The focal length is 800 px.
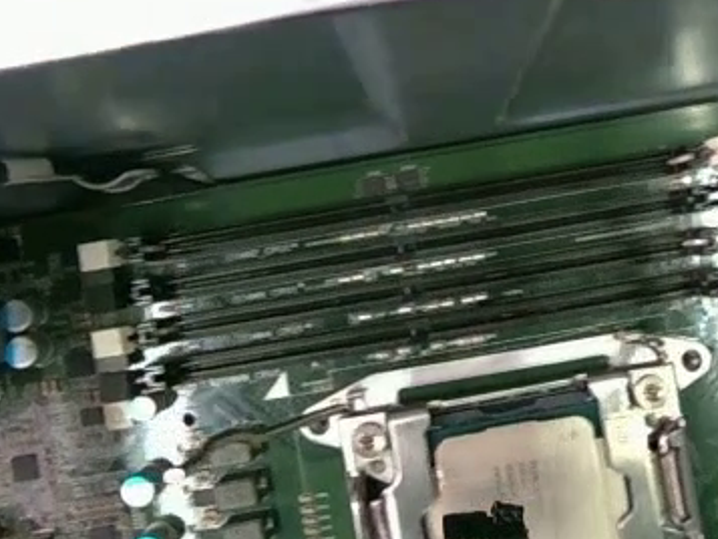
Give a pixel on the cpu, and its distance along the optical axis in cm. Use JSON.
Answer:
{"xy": [537, 471], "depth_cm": 18.9}

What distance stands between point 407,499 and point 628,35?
122 millimetres

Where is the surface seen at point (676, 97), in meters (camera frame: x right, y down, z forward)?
(0.077, -0.042, 0.186)

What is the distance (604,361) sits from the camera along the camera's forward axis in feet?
0.631

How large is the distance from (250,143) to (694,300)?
11.4cm

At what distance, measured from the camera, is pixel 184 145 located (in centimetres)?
17.0

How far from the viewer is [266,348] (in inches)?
7.97

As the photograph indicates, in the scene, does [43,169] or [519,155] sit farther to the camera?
[519,155]

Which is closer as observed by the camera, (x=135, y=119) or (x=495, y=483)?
(x=135, y=119)

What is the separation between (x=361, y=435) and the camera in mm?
195

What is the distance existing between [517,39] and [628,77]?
56mm

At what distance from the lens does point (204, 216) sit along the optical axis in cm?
20.3

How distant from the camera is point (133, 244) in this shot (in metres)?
0.195

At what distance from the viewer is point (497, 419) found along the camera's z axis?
19.2cm

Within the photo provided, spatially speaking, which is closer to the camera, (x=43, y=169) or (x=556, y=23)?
(x=556, y=23)

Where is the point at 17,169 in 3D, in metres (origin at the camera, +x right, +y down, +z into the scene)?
(-0.066, -0.019, 0.160)

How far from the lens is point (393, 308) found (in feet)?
0.652
